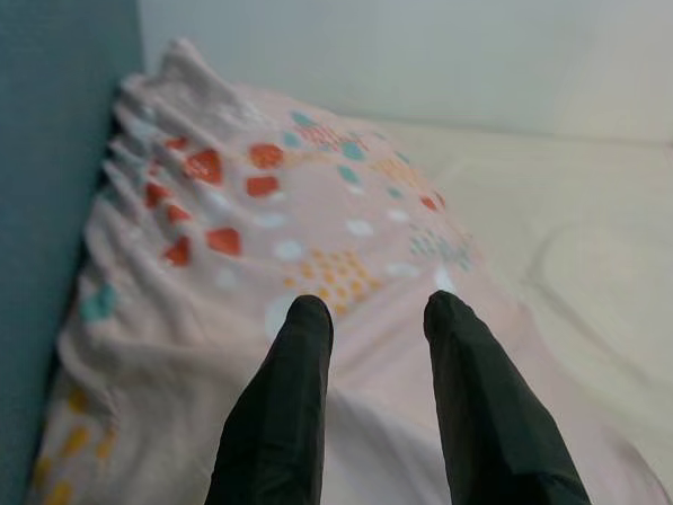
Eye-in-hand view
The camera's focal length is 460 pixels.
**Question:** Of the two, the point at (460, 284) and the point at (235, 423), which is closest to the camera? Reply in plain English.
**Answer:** The point at (235, 423) sits closer.

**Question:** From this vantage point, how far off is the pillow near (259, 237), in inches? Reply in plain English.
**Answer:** I'd say 11.6 inches.

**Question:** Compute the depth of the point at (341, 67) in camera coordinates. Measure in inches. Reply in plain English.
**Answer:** 33.8 inches, roughly.

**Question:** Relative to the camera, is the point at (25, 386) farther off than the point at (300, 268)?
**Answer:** No

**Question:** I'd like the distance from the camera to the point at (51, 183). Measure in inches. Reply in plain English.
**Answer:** The camera is 10.8 inches from the point at (51, 183).

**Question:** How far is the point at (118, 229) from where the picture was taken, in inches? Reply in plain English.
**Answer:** It's 12.1 inches away.

